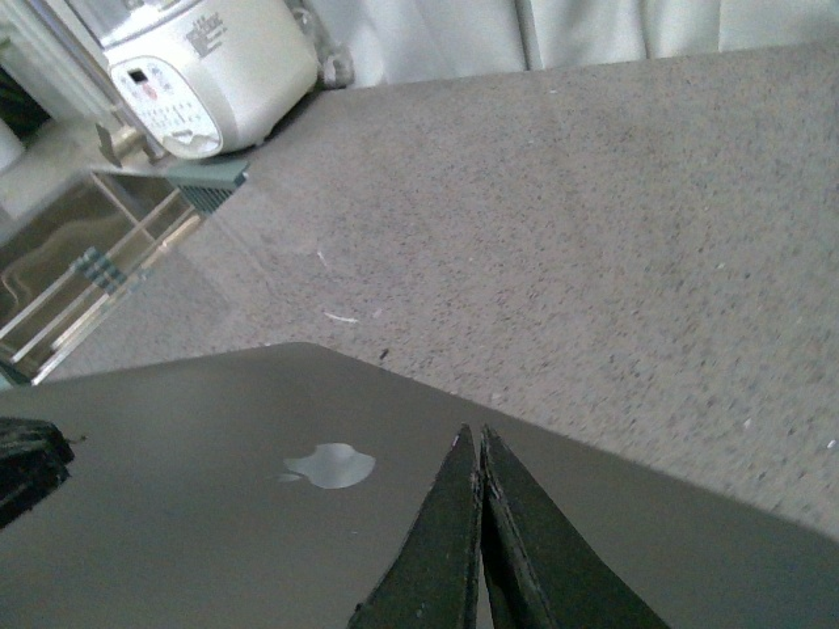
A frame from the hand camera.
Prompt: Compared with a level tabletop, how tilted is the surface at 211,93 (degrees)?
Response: 88°

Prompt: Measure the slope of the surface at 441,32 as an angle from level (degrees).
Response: 85°

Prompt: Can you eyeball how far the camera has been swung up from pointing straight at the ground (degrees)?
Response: 50°

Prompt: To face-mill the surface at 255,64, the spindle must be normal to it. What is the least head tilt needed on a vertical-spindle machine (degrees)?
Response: 89°

